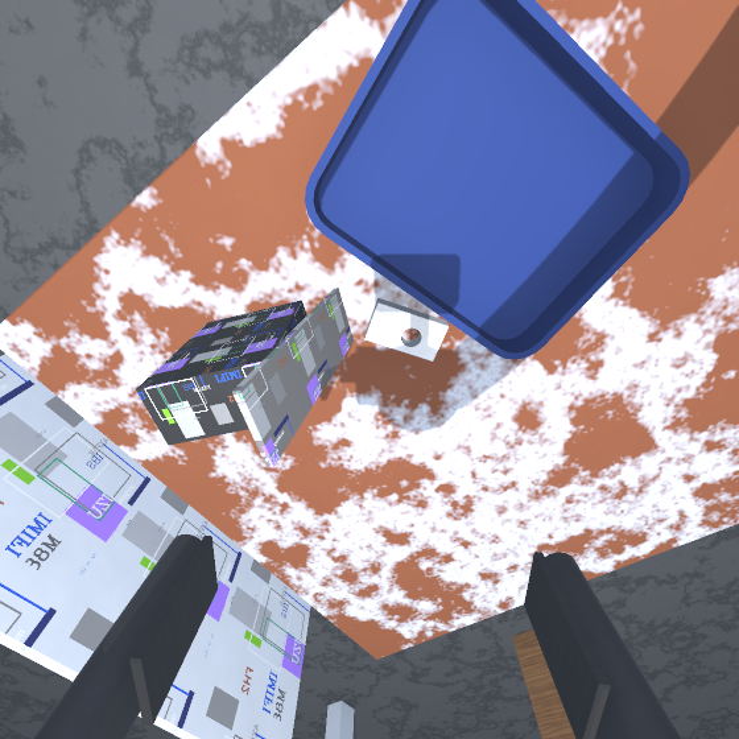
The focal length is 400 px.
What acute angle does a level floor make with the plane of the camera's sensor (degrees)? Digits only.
27

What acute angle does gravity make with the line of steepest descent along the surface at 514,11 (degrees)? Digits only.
0

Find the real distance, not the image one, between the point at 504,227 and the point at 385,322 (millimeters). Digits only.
127

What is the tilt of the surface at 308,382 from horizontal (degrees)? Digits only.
76

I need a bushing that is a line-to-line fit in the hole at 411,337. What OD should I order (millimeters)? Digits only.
19

